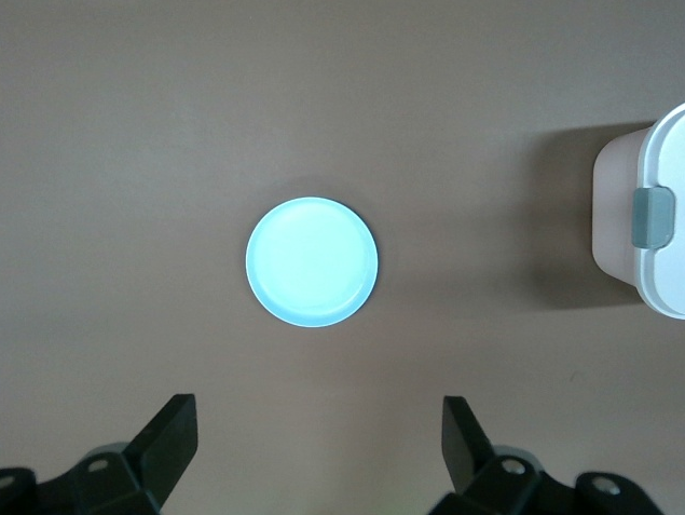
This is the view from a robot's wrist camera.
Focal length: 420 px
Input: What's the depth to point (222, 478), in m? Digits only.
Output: 0.667
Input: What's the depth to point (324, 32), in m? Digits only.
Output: 0.556
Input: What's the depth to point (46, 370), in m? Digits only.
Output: 0.638
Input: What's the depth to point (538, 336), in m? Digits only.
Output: 0.622
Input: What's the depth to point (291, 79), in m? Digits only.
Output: 0.566
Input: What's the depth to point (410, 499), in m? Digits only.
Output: 0.670
